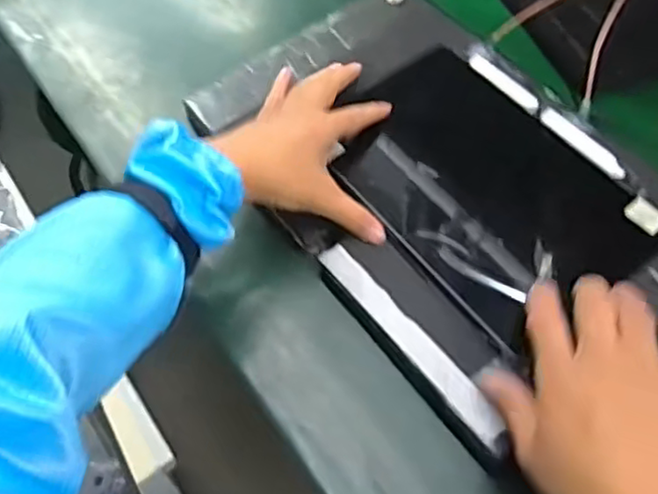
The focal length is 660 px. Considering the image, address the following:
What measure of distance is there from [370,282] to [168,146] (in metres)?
0.189

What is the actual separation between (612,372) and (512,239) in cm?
48.5

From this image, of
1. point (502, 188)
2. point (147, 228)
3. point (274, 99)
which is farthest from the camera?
point (502, 188)

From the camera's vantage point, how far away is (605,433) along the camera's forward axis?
367 millimetres

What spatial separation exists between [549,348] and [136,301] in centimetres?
24.2

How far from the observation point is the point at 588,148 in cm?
56.2

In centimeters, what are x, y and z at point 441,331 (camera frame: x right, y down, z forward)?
(7.7, 5.7, 49.3)

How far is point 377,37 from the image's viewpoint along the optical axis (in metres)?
0.627

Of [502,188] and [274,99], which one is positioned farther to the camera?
[502,188]

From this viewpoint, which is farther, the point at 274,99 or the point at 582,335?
the point at 274,99

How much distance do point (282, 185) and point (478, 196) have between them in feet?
1.600

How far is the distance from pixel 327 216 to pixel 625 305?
0.201 m

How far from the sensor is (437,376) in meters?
0.481

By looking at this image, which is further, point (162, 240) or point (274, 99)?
point (274, 99)

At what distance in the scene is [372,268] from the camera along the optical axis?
51.6 centimetres

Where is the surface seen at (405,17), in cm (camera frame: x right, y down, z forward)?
(7.2, -22.5, 63.5)

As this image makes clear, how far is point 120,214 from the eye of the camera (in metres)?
0.389

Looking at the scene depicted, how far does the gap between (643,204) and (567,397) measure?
0.218 m

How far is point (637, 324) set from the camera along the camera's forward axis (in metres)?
0.425

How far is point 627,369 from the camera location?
39.4 centimetres

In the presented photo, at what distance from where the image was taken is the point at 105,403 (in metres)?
0.588

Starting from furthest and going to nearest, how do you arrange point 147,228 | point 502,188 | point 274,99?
point 502,188
point 274,99
point 147,228

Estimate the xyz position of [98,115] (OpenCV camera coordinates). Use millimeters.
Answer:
(-224, -128, 611)
